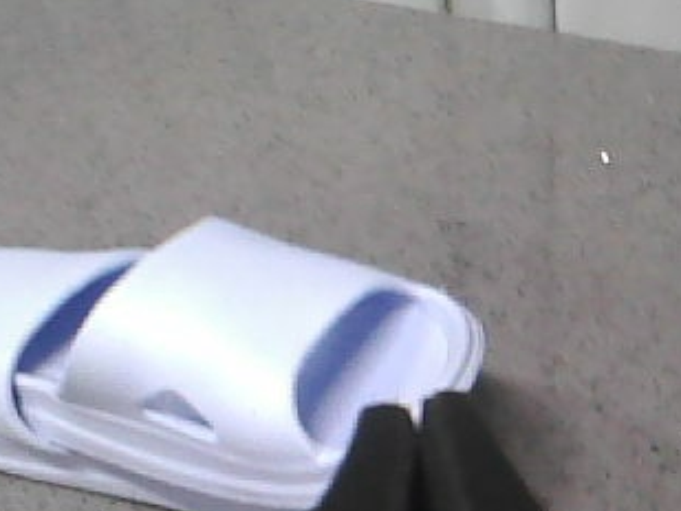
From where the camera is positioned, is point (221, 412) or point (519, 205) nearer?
point (221, 412)

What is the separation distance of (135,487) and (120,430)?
4.7 centimetres

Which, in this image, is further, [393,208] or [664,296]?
[393,208]

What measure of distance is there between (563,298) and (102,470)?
202 millimetres

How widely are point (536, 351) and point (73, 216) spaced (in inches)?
10.15

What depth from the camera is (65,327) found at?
16.61 inches

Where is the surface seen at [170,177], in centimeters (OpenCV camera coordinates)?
(-9.0, -4.2, 58.4)

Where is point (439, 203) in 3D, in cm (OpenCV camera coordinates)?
(4.9, -2.6, 53.2)

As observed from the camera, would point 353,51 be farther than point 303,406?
Yes

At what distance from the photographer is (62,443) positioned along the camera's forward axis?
409mm

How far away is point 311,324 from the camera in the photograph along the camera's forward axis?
35.9cm

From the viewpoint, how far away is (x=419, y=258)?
0.505 meters

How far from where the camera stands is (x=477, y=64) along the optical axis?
620mm

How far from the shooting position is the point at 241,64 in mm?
661

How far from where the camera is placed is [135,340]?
0.358m

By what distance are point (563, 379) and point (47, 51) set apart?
1.414 feet

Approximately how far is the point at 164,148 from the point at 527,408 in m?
0.274

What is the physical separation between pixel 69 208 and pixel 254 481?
27.2cm

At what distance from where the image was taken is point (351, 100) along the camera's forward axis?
61.3 centimetres

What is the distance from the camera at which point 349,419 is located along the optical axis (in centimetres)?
34.7

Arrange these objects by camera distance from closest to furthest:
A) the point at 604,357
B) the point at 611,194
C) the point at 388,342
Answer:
1. the point at 388,342
2. the point at 604,357
3. the point at 611,194

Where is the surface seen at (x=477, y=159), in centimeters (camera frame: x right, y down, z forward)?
(7.1, -5.0, 55.3)

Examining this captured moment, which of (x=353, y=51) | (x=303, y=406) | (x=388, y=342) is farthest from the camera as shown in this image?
(x=353, y=51)
